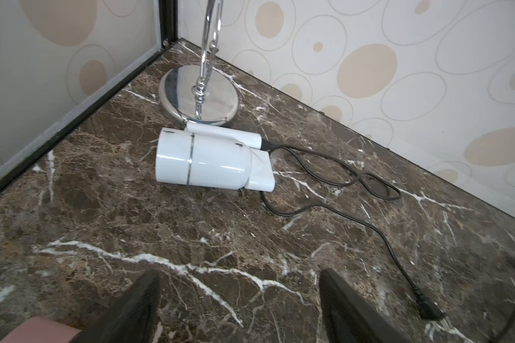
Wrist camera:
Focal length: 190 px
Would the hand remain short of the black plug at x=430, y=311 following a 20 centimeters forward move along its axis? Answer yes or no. no
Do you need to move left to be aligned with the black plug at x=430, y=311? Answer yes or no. no
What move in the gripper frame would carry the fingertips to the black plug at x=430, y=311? right: 27.4 centimeters, down: 20.3 centimeters, forward: 9.7 centimeters
